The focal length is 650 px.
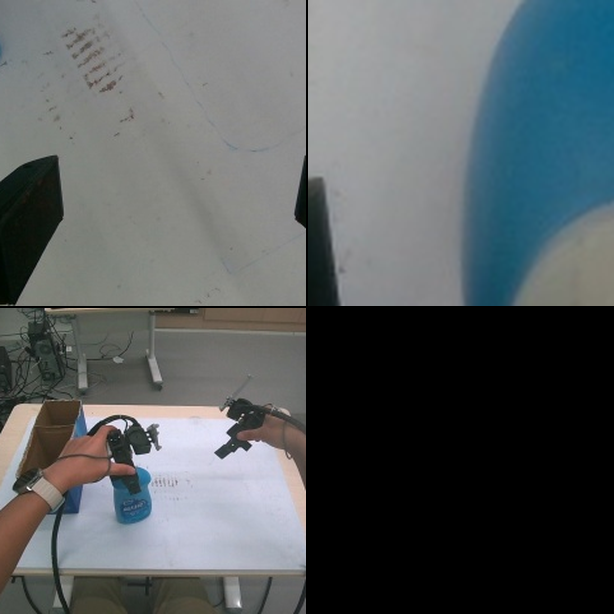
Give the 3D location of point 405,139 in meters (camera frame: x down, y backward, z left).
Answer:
(-0.005, -0.259, 0.021)

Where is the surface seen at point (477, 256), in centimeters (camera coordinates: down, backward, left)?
(1.4, -8.5, -0.2)

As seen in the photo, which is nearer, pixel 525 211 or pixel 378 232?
pixel 525 211

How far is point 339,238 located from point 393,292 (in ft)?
0.101

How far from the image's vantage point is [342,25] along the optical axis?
258 mm

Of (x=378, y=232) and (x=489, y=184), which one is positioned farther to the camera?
(x=378, y=232)

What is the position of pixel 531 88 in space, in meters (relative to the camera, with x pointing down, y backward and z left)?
(-0.009, -0.089, -0.010)

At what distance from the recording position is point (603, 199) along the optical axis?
0.073 m

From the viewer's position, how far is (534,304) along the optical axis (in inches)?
2.56

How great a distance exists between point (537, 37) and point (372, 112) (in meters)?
0.171

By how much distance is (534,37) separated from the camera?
0.095 meters

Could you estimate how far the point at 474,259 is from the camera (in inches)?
3.32

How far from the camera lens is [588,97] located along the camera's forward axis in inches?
3.24

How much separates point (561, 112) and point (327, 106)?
0.191 meters

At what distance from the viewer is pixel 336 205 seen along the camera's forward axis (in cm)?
26.8

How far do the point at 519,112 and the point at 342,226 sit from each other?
0.191m

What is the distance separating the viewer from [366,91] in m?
0.259

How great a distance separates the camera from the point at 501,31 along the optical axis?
9.70 inches

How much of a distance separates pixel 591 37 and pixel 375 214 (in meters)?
0.190

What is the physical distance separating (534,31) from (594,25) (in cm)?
1.1
